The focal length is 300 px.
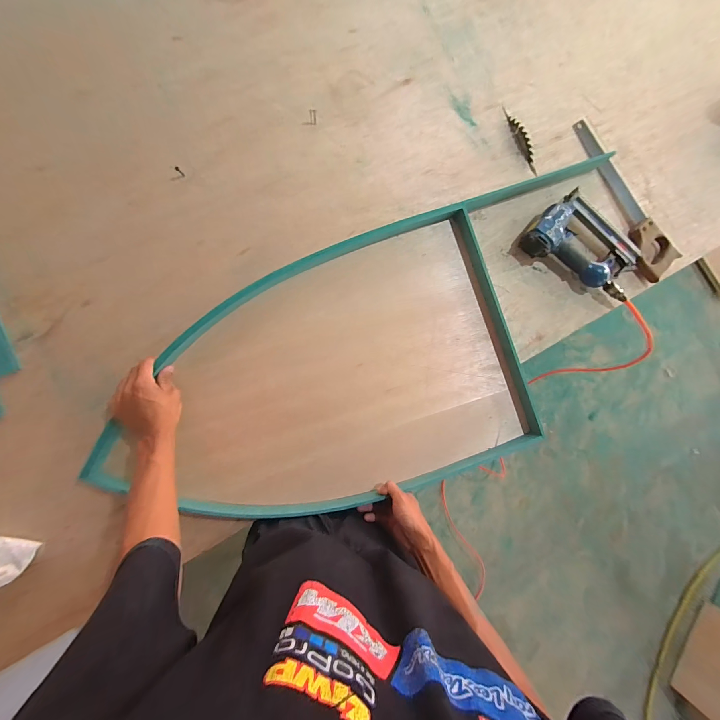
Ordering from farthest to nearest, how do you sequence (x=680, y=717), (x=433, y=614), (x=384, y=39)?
(x=680, y=717), (x=384, y=39), (x=433, y=614)

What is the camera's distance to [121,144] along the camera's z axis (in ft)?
1.818

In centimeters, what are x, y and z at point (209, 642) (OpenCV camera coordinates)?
(-11.9, 22.3, 23.9)

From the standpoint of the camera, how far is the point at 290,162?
58.6cm

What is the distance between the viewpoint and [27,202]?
0.535 meters

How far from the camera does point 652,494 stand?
154.0 centimetres

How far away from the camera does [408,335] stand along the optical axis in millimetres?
599

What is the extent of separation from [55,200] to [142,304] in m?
0.242

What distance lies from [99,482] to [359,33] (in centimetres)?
97.6

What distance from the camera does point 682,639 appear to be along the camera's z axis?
1.466 meters

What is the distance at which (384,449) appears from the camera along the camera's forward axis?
58.8cm

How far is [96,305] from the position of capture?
0.535 meters

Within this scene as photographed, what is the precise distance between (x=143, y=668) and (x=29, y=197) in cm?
74.1

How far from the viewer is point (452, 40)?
2.096ft

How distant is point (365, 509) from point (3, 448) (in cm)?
64.9

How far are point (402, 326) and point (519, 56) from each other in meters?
0.635

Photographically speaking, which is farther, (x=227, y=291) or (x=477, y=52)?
(x=477, y=52)

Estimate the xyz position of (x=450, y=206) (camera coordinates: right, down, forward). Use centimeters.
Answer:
(17.6, -29.9, 59.0)

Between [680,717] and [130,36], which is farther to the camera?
[680,717]

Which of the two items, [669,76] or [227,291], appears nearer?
[227,291]

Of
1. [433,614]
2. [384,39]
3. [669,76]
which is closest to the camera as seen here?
[433,614]

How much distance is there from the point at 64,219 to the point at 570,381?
1848 mm

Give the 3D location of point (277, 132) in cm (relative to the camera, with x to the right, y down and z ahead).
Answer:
(-15.8, -43.5, 57.9)
